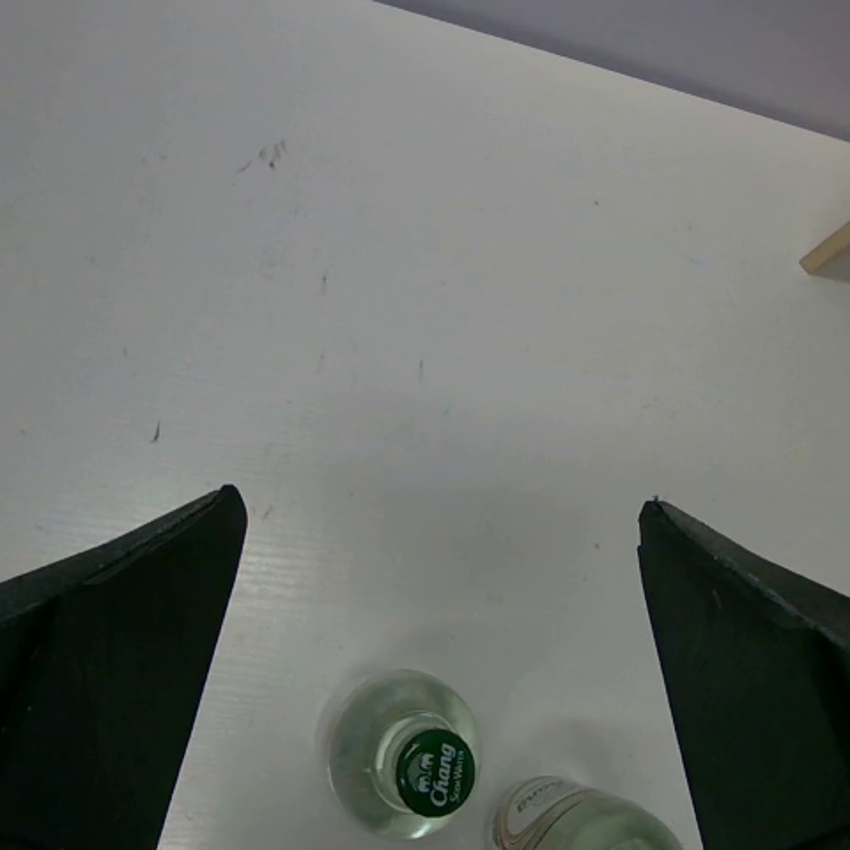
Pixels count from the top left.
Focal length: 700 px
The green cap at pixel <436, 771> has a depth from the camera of 225 mm.
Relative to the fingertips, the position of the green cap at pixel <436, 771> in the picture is lower.
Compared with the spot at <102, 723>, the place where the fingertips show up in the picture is higher.
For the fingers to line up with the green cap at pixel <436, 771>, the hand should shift 4 mm left.
